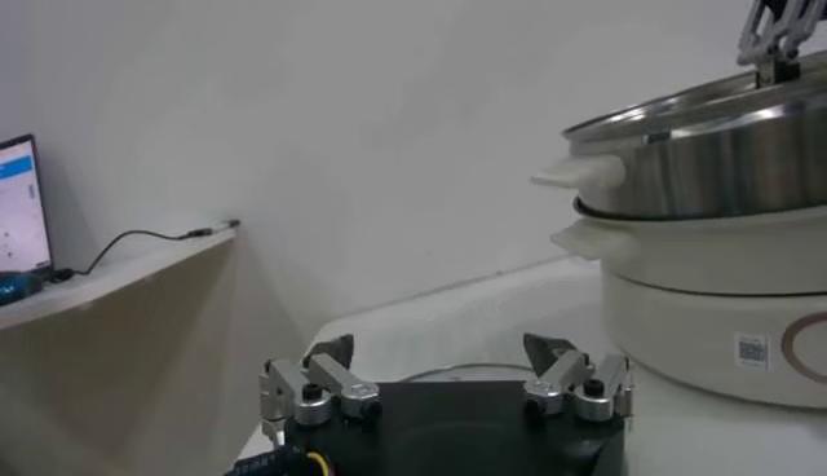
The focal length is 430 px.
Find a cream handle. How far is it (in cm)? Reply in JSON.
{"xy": [596, 172], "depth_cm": 31.0}
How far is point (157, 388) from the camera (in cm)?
80.8
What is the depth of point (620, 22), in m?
0.63
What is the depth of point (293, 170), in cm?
70.1
